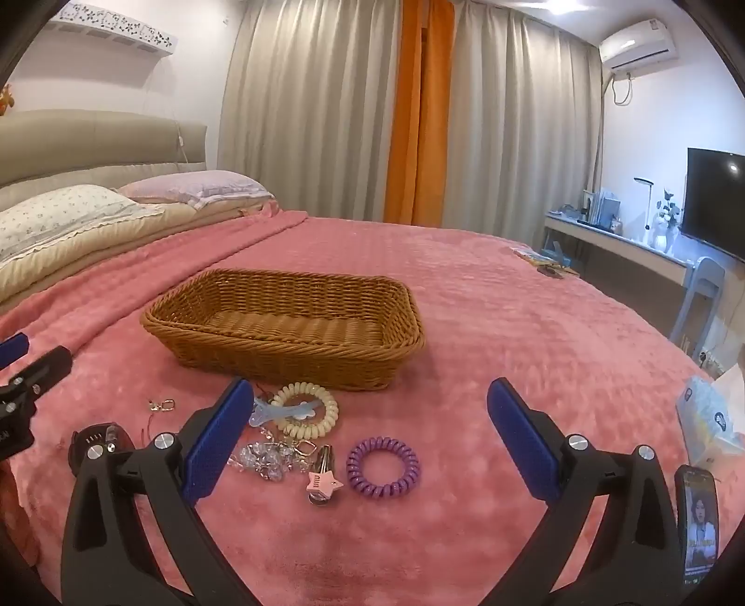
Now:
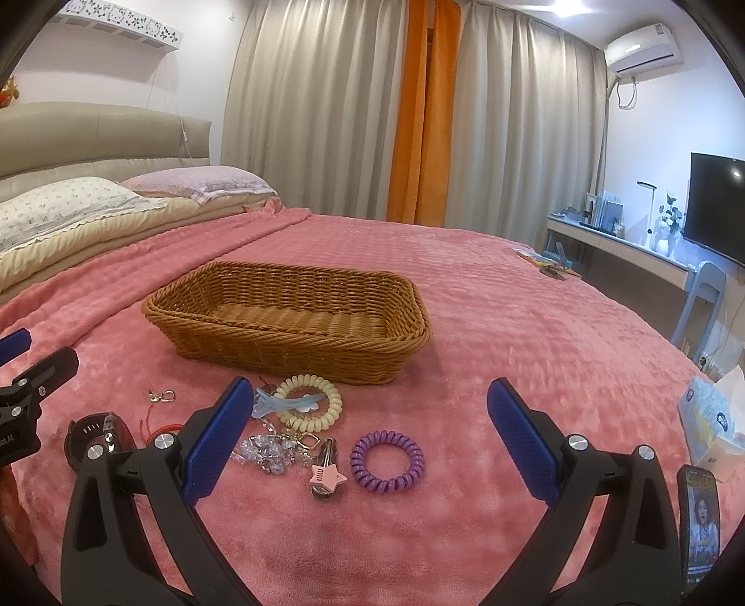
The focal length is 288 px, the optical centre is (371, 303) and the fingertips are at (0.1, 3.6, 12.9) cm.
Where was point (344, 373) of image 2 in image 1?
[340, 380]
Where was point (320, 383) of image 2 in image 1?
[316, 391]
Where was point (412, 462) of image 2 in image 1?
[407, 468]
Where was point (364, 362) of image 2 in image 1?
[359, 369]
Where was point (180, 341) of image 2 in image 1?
[179, 350]
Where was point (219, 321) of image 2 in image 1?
[216, 331]
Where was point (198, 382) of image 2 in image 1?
[197, 391]
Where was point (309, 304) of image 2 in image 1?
[305, 310]
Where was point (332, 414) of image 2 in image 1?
[328, 421]
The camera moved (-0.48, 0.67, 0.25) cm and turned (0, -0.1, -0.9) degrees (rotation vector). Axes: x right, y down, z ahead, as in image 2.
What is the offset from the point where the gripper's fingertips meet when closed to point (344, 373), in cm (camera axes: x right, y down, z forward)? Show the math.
In image 1: (340, 380)
Lens distortion: small
With the camera's turn undone = (340, 380) rotated by (0, 0.1, 0.9) degrees = (339, 379)
Parallax in y = 379 - 373 = 6 px, too small to triangulate
Estimated depth ~ 24.7 cm
Right of the camera ~ -2.3 cm
Down from the camera ~ 6.2 cm
From the fingertips = (right, down, depth) - fingertips = (-2.3, 6.2, 24.7) - (0.1, 3.6, 12.9) = (-2.4, 2.6, 11.8) cm
Between the fingers? no
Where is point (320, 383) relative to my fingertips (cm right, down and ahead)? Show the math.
In image 1: (316, 391)
Lens distortion: small
With the camera's turn undone = (316, 391) rotated by (0, 0.1, 0.9) degrees = (315, 390)
Parallax in y = 390 - 383 = 7 px, too small to triangulate
Estimated depth ~ 23.1 cm
Right of the camera ~ -4.3 cm
Down from the camera ~ 6.7 cm
From the fingertips = (right, down, depth) - fingertips = (-4.3, 6.7, 23.1) - (0.1, 3.6, 12.9) = (-4.4, 3.1, 10.2) cm
Between the fingers? no
